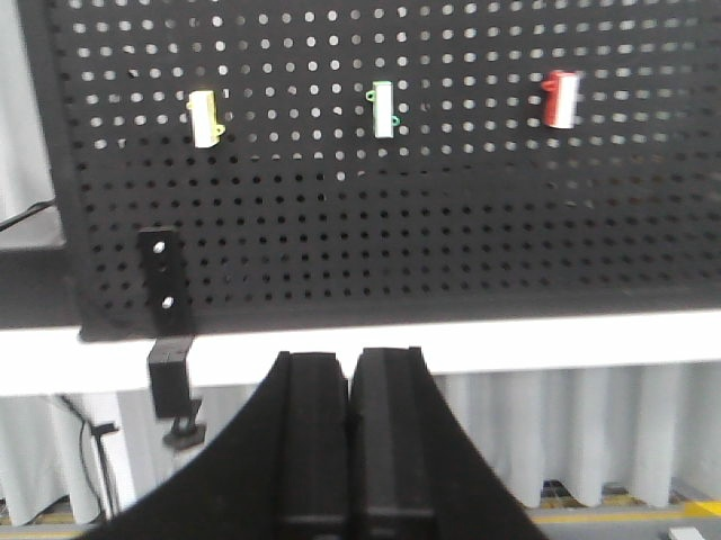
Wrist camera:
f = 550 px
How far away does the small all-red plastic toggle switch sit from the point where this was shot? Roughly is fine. I can't find the small all-red plastic toggle switch in this picture.
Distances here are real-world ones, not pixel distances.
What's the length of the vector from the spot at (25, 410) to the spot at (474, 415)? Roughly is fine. Roughly 105cm in a straight line.
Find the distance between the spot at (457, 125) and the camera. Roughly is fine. 41cm, roughly.
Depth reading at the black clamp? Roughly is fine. It's 43cm away.
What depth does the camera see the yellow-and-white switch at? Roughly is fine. I'd estimate 39cm.
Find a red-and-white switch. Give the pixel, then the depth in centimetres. (558, 98), 40cm
